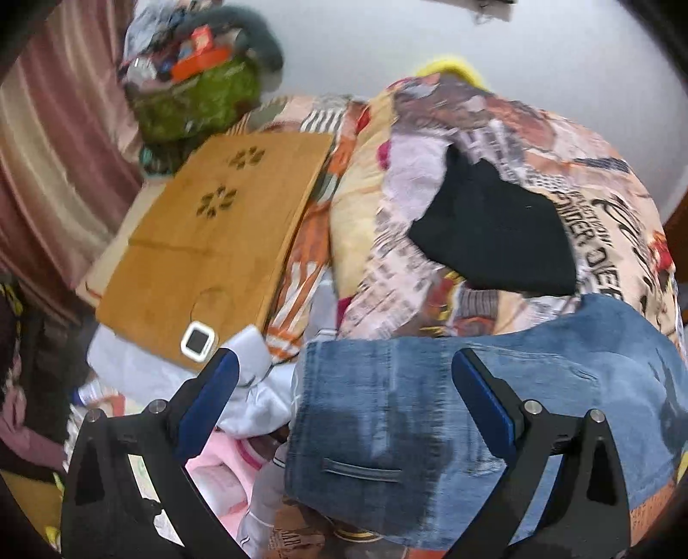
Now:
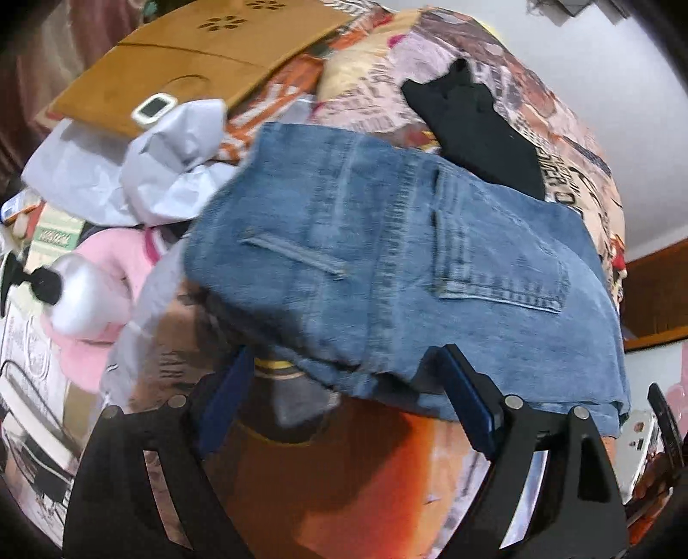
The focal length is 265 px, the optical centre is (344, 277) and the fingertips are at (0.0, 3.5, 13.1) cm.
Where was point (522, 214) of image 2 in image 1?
[552, 347]
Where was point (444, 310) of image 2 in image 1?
[479, 483]
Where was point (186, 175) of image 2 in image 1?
[253, 393]
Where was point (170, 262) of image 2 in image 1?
[271, 482]
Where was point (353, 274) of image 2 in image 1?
[407, 478]
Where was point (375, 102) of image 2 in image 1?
[390, 286]
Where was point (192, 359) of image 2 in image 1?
[305, 531]
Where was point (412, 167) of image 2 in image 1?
[444, 358]
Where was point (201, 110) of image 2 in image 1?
[242, 343]
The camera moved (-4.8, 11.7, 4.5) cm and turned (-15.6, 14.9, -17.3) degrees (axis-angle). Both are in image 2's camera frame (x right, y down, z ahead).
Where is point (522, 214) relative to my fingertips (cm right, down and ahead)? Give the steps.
Same point in image 1: (552, 347)
Lens distortion: too large to triangulate
Depth ≈ 20.6 cm
Right of the camera ≈ 17.0 cm
Down from the camera ≈ -6.0 cm
Offset = (right, down, depth) − fingertips = (17.0, -6.0, 20.6) − (0.0, 3.5, 13.1) = (17.0, -9.5, 7.5) cm
Between the fingers? no
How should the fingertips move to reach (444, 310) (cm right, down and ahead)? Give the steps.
Same point in image 1: (479, 483)
Lens distortion: too large to triangulate
Depth ≈ 13.7 cm
Right of the camera ≈ 5.5 cm
Down from the camera ≈ 1.8 cm
Offset = (right, down, depth) − fingertips = (5.5, 1.8, 13.7) − (0.0, 3.5, 13.1) = (5.5, -1.7, 0.6) cm
Between the fingers? no
